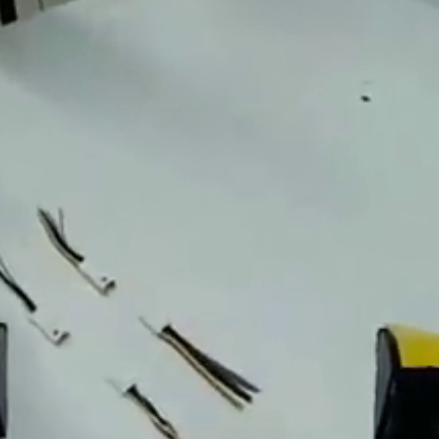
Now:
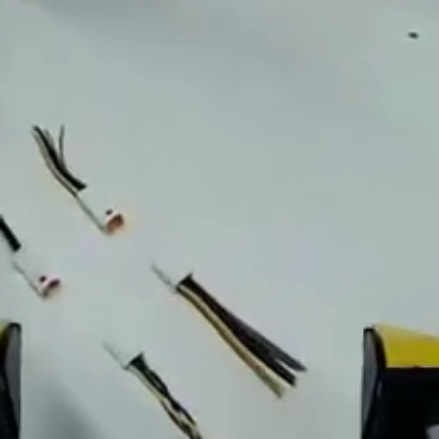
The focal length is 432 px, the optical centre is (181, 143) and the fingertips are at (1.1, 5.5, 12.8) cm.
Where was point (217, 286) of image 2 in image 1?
[191, 332]
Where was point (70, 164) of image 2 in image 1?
[70, 240]
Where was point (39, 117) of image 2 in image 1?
[40, 198]
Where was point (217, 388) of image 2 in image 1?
[194, 407]
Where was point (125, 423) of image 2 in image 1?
out of view
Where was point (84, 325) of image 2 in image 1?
[90, 365]
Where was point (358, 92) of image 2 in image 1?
[318, 155]
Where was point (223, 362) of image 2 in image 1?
[198, 388]
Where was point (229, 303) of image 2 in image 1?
[199, 345]
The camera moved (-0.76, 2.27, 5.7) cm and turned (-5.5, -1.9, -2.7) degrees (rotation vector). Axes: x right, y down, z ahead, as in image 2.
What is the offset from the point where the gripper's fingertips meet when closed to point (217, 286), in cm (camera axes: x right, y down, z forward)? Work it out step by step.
In image 1: (191, 332)
Lens distortion: too large to triangulate
Depth by eye ≈ 19.0 cm
Right of the camera ≈ 1.6 cm
Down from the camera ≈ 6.6 cm
From the fingertips = (right, down, depth) − fingertips = (1.6, 6.6, 19.0) − (1.1, 5.5, 12.8) = (0.5, 1.1, 6.2) cm
Between the fingers? no
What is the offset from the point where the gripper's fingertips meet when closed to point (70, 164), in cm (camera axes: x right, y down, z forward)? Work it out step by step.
In image 1: (70, 240)
Lens distortion: too large to triangulate
Depth by eye ≈ 24.6 cm
Right of the camera ≈ -6.5 cm
Down from the camera ≈ 1.2 cm
From the fingertips = (right, down, depth) − fingertips = (-6.5, 1.2, 24.6) − (1.1, 5.5, 12.8) = (-7.6, -4.3, 11.8) cm
Between the fingers? no
